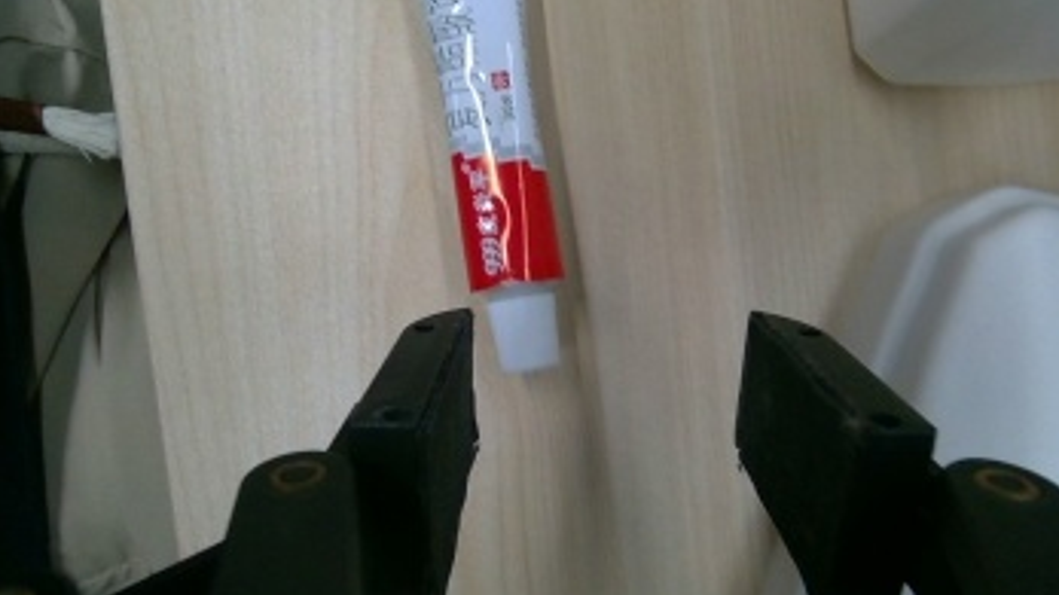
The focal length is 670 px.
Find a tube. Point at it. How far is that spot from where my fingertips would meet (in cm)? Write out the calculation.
Where the fingertips would meet: at (594, 349), depth ≈ 11.2 cm
Tube: at (486, 160), depth ≈ 13.8 cm
Ahead = object depth − fingertip depth = 13.8 − 11.2 = 2.6 cm
Right of the fingertips ≈ -2.0 cm
Down from the fingertips ≈ -3.8 cm
Total distance = √(ahead² + right² + down²) = √(2.6² + (-2.0)² + (-3.8)²) = 5.0 cm
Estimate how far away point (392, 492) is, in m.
0.072
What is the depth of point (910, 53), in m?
0.139
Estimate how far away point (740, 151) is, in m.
0.158
